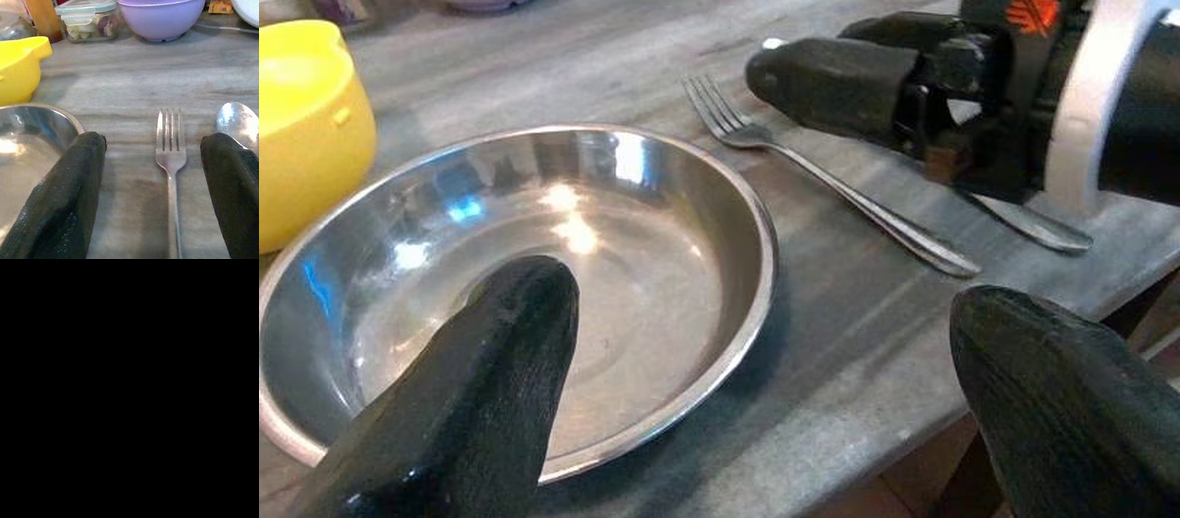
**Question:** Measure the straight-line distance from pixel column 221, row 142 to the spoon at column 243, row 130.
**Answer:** 8.8 centimeters.

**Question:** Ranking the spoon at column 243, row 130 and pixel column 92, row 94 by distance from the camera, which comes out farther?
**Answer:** Pixel column 92, row 94.

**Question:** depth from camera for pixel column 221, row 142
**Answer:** 8.6 centimeters.

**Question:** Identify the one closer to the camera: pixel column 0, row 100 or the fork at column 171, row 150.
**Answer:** The fork at column 171, row 150.

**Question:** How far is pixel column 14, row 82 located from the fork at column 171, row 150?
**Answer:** 16.0 centimeters.

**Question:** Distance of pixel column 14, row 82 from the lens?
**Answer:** 21.0 centimeters.

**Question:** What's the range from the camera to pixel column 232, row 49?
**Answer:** 29.9 centimeters.

